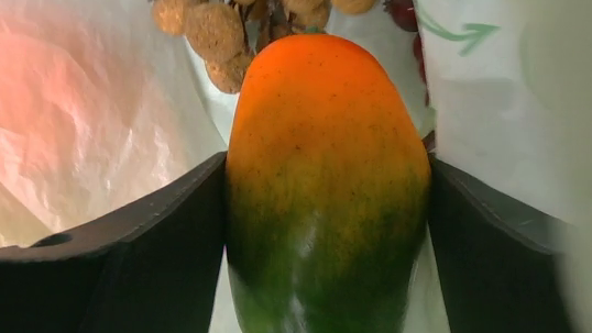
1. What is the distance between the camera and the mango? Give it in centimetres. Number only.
11
